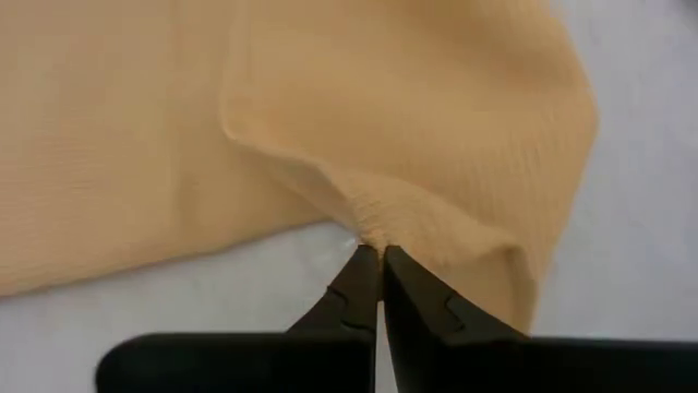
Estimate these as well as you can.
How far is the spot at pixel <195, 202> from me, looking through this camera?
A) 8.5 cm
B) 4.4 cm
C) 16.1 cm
C

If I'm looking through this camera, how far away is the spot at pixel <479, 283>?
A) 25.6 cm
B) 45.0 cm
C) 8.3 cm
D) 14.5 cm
D

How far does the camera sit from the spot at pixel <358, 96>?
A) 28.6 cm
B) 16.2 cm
B

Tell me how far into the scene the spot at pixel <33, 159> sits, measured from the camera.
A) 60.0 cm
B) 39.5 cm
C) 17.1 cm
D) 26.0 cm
C

